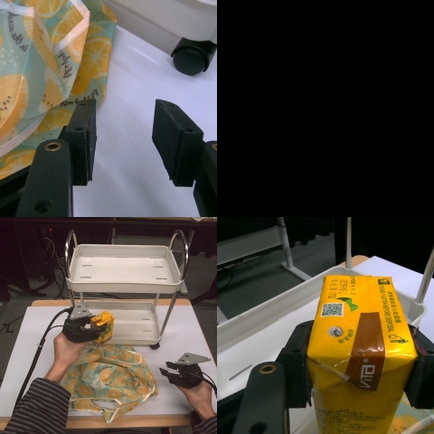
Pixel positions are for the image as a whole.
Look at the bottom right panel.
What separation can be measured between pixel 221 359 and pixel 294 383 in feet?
0.894

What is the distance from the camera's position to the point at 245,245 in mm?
1521

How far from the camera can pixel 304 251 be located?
6.912 ft

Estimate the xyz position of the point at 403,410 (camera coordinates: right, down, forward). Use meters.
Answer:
(0.089, 0.097, 0.217)

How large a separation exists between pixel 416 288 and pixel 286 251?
1480 millimetres

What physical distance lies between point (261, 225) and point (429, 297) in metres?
1.579

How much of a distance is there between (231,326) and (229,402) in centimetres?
27.4

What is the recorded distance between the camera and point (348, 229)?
34.5 centimetres

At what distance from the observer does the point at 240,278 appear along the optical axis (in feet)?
5.800

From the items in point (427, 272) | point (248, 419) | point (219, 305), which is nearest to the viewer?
point (248, 419)

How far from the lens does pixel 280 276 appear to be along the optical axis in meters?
1.771

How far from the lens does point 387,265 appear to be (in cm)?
54.1

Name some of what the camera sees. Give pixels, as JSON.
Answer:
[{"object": "carton", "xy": [359, 353]}]

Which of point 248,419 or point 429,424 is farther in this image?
point 429,424

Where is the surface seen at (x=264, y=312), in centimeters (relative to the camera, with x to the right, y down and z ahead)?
(-10.3, -2.2, 34.0)

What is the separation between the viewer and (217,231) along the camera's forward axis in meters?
1.480

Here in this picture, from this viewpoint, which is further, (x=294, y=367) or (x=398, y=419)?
(x=398, y=419)

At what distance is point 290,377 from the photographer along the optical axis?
75 millimetres
